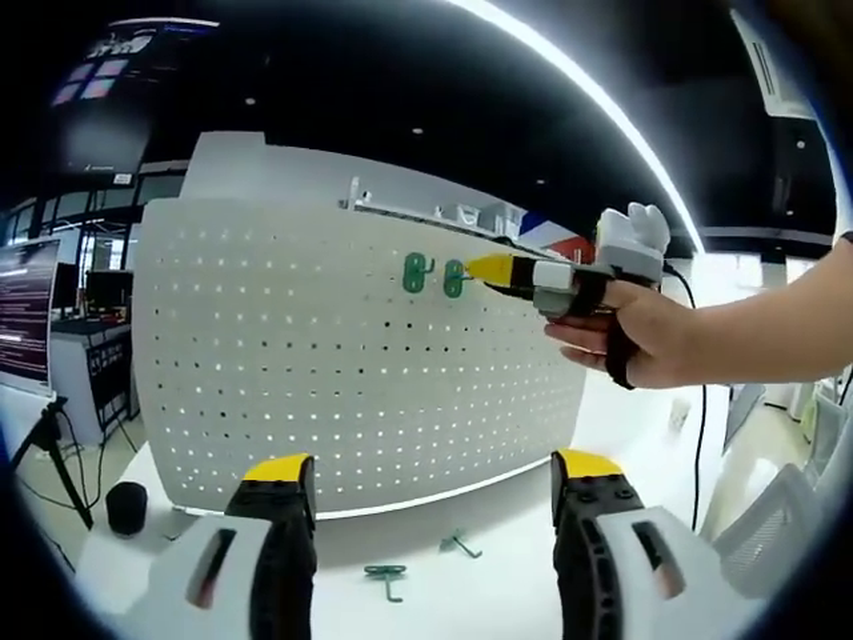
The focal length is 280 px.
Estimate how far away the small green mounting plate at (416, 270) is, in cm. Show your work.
Actual span ~ 4.3 cm
Edges: (416, 292), (420, 253)
Span in pixels = sqrt((420 - 416)**2 + (292 - 253)**2) = 39 px
Depth = focal length * actual span / span in pixels = 280 * 4.3 / 39 = 30.9 cm
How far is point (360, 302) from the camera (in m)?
0.284
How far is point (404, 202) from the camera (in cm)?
284.4
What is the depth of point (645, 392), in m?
0.975
